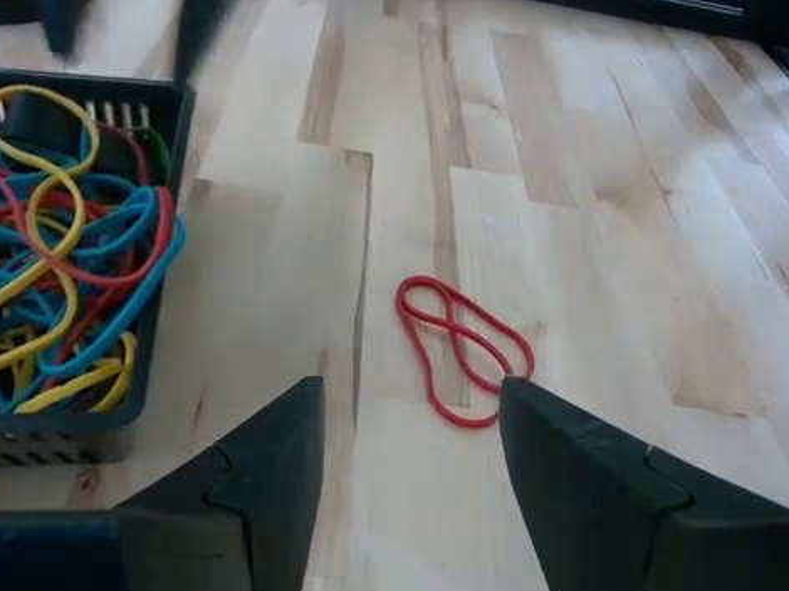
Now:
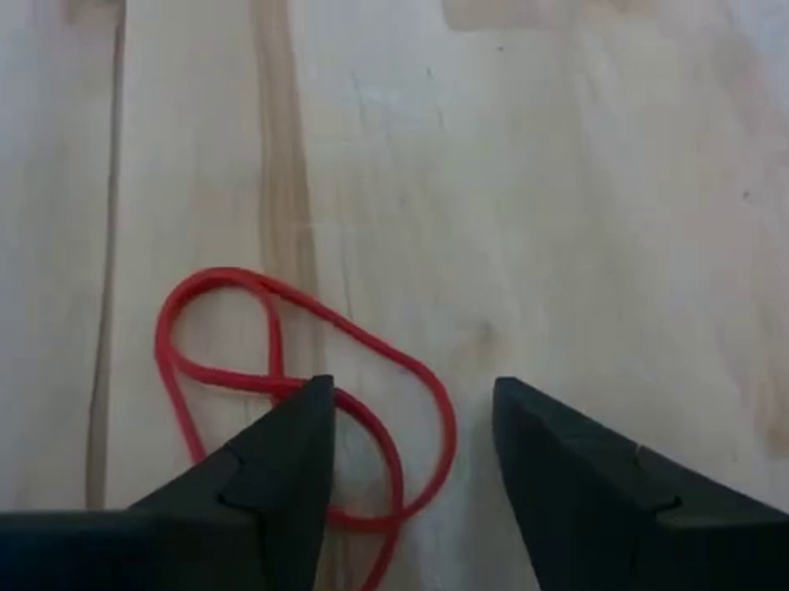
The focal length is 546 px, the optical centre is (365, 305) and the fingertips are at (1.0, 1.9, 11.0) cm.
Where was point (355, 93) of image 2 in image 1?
[480, 216]
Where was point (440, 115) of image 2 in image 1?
[522, 233]
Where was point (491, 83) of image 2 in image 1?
[547, 226]
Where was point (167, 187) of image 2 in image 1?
[391, 236]
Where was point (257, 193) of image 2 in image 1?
[432, 246]
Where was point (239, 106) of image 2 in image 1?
[423, 210]
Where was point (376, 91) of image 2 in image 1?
[491, 217]
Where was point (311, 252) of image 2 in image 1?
[457, 273]
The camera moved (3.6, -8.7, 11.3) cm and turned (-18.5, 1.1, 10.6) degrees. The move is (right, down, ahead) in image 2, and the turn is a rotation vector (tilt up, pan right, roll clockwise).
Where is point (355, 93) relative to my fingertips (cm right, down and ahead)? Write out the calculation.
Same point in image 1: (480, 216)
Lens distortion: small
Without the rotation = (480, 216) rotated by (18.5, -1.1, -10.6) degrees = (444, -3)
Disparity in y = -3 − 93 = -96 px
Pixels from centre = -3 − 305 = -308 px
Depth = (focal length × move down − pixels from centre × move ahead) / disparity = (546 × (-8.7) − (-308) × 11.3) / (-96) = (-4750.2 − (-3480.4)) / (-96) = -1269.8 / (-96) = 13.2 cm
Right of the camera = (x − centre x) × depth / focal length = (355 − 365) × 13.2 / 546 = -0.2 cm
Down from the camera = (y − centre y) × depth / focal length = (93 − 305) × 13.2 / 546 = -5.1 cm
From the fingertips = (right, down, depth) − fingertips = (-0.2, -5.1, 13.2) − (1.0, 1.9, 11.0) = (-1.2, -7.0, 2.2) cm
Would closing now pinch that exact spot? no
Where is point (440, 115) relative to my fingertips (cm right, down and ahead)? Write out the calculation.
Same point in image 1: (522, 233)
Lens distortion: small
Without the rotation = (522, 233) rotated by (18.5, -1.1, -10.6) degrees = (492, 9)
Disparity in y = 9 − 115 = -106 px
Pixels from centre = 9 − 305 = -296 px
Depth = (focal length × move down − pixels from centre × move ahead) / disparity = (546 × (-8.7) − (-296) × 11.3) / (-106) = (-4750.2 − (-3344.8)) / (-106) = -1405.4 / (-106) = 13.3 cm
Right of the camera = (x − centre x) × depth / focal length = (440 − 365) × 13.3 / 546 = 1.8 cm
Down from the camera = (y − centre y) × depth / focal length = (115 − 305) × 13.3 / 546 = -4.6 cm
From the fingertips = (right, down, depth) − fingertips = (1.8, -4.6, 13.3) − (1.0, 1.9, 11.0) = (0.8, -6.5, 2.3) cm
Would closing now pinch that exact spot? no
